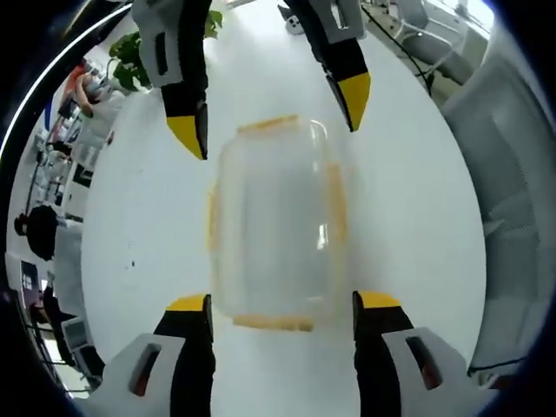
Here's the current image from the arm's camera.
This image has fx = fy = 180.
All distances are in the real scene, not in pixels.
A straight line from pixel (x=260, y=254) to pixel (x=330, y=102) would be 23.3 centimetres long.
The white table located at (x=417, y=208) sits 17.2 centimetres from the camera.
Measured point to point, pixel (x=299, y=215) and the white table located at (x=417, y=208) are 14.1 centimetres apart.
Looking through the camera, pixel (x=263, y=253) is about 20.7 centimetres away.
